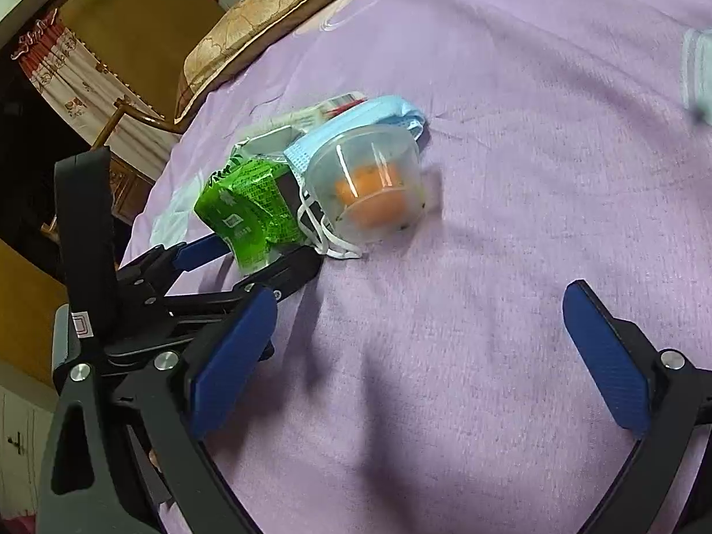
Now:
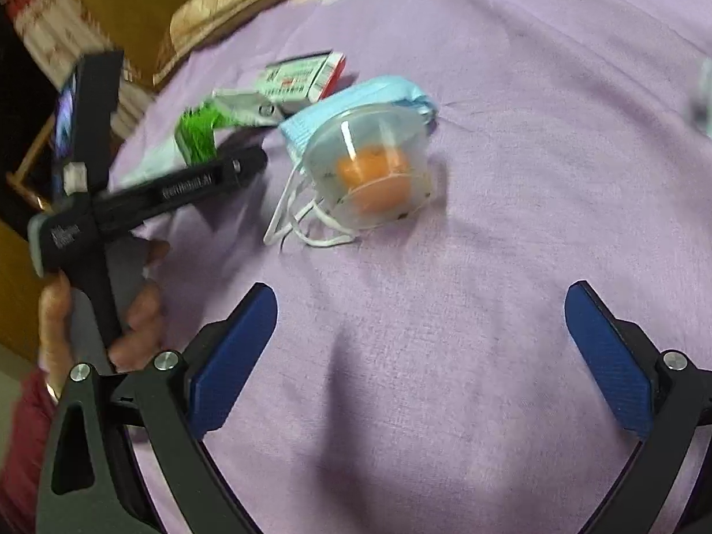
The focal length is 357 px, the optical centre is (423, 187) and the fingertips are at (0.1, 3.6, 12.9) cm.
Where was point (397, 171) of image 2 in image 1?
[389, 186]
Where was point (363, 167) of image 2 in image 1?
[358, 185]
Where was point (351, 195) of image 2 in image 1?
[348, 213]
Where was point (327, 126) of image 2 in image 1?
[323, 149]
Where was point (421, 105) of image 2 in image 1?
[411, 120]
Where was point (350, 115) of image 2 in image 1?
[343, 138]
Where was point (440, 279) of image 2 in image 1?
[439, 283]
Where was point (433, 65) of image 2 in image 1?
[426, 77]
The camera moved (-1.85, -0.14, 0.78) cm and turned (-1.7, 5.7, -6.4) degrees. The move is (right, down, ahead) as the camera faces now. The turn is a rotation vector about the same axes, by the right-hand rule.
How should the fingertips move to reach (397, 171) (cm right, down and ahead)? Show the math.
Match in image 1: (389, 186)
Lens distortion: small
With the camera's turn undone = (389, 186) rotated by (1.7, -5.7, 6.4) degrees = (354, 169)
Parallax in x = 354 - 397 = -43 px
Pixels from centre = 354 - 423 = -69 px
Depth = (focal length × move right - pixels from centre × move ahead) / parallax = (357 × (-1.85) - (-69) × 0.78) / (-43) = (-660.45 - (-53.82)) / (-43) = -606.63 / (-43) = 14.1 cm
Right of the camera = (x - centre x) × depth / focal length = (397 - 423) × 14.1 / 357 = -1.0 cm
Down from the camera = (y - centre y) × depth / focal length = (171 - 187) × 14.1 / 357 = -0.6 cm
From the fingertips = (right, down, depth) - fingertips = (-1.0, -0.6, 14.1) - (0.1, 3.6, 12.9) = (-1.1, -4.2, 1.2) cm
Between the fingers? no
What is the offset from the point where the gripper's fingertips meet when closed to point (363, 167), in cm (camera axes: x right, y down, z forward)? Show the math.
Match in image 1: (358, 185)
Lens distortion: small
With the camera's turn undone = (358, 185) rotated by (1.7, -5.7, 6.4) degrees = (322, 165)
Parallax in x = 322 - 363 = -41 px
Pixels from centre = 322 - 423 = -101 px
Depth = (focal length × move right - pixels from centre × move ahead) / parallax = (357 × (-1.85) - (-101) × 0.78) / (-41) = (-660.45 - (-78.78)) / (-41) = -581.67 / (-41) = 14.2 cm
Right of the camera = (x - centre x) × depth / focal length = (363 - 423) × 14.2 / 357 = -2.4 cm
Down from the camera = (y - centre y) × depth / focal length = (167 - 187) × 14.2 / 357 = -0.8 cm
From the fingertips = (right, down, depth) - fingertips = (-2.4, -0.8, 14.2) - (0.1, 3.6, 12.9) = (-2.5, -4.4, 1.3) cm
Between the fingers? no
